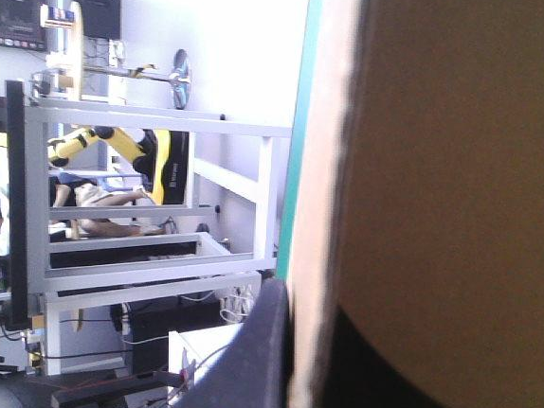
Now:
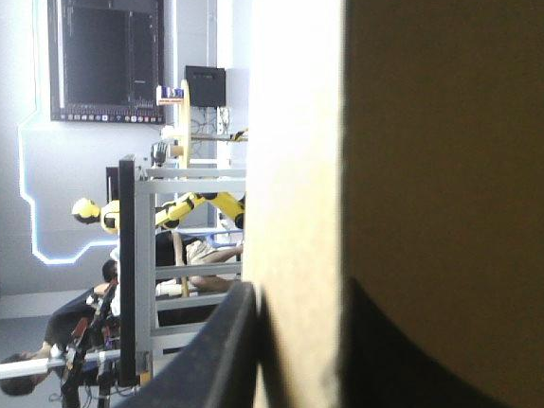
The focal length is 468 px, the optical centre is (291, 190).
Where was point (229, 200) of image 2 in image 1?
[127, 141]
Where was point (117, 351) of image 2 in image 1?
[6, 294]
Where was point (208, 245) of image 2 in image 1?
[100, 189]
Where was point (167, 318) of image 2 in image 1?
[59, 260]
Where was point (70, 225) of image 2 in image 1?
out of view
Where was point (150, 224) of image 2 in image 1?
[43, 159]
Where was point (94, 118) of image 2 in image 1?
out of view
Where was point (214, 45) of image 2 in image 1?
out of view
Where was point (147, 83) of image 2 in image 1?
[25, 2]
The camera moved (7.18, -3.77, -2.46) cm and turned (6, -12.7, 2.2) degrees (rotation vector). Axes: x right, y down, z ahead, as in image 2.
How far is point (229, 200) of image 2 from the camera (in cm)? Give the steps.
In image 1: (127, 141)
Lens distortion: small
Corrected for the turn = (127, 141) rotated by (-6, 12.7, -2.2) degrees = (237, 196)
Parallax in x = 237 - 229 = 8 px, too small to triangulate
Depth by eye: about 414.0 cm
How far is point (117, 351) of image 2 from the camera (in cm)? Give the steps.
In image 1: (6, 294)
Lens distortion: small
Corrected for the turn = (6, 294) rotated by (-6, 12.7, -2.2) degrees = (132, 342)
Parallax in x = 132 - 117 = 15 px
Pixels from centre = 132 - 291 = -159 px
Depth = (focal length * move right - pixels from centre * move ahead) / parallax = (468 * 7.18 - (-159) * (-2.46)) / 15 = (3360.24 - 391.14) / 15 = 2969.1 / 15 = 197.9 cm
